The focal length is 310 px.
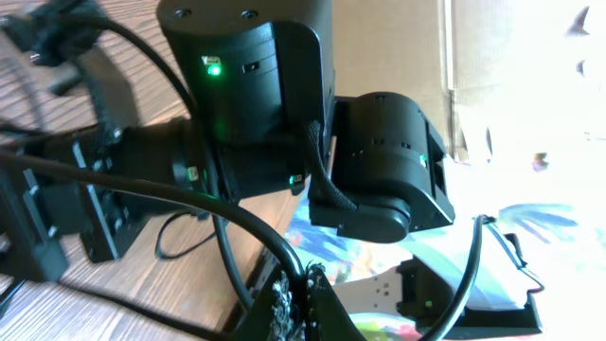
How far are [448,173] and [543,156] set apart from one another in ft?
2.969

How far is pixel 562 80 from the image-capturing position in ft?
2.489

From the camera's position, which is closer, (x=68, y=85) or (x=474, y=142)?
(x=68, y=85)

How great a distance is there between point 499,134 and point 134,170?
3.189 feet

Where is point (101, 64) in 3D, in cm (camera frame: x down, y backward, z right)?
(-5.9, -17.0, -11.3)

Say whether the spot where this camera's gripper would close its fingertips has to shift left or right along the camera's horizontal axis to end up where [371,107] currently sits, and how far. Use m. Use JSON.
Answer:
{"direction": "right", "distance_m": 0.042}

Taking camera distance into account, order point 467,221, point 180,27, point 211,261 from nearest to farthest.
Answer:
point 180,27 < point 467,221 < point 211,261

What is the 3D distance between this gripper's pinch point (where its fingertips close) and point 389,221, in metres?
0.081

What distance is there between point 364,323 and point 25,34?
0.415 m

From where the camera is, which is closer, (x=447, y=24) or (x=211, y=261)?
(x=211, y=261)

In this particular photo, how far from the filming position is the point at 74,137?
141mm

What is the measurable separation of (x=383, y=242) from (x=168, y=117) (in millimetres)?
400

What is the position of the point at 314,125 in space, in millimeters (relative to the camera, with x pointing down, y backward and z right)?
(-23, -152, 5)

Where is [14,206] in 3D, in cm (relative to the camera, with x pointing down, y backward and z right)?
(1.5, -13.2, -12.5)

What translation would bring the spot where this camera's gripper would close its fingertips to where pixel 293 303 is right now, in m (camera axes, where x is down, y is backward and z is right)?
(0.002, 0.012, -0.002)

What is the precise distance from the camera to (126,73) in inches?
15.84

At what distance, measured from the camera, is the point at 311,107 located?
147 mm

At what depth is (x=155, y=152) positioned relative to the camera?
0.166m

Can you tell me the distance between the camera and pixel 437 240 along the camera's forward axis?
21.6cm

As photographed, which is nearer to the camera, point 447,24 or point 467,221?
point 467,221

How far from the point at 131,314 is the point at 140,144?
1.029 ft

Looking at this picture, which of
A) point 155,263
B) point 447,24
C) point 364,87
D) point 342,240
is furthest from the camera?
point 342,240

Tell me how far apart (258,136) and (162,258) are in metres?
0.357

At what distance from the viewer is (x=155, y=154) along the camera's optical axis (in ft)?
0.546

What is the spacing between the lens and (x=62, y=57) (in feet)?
0.511

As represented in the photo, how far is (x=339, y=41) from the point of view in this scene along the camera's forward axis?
822 millimetres

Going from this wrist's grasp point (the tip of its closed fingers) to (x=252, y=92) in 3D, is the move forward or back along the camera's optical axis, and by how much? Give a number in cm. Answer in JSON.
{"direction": "forward", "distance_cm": 4.0}
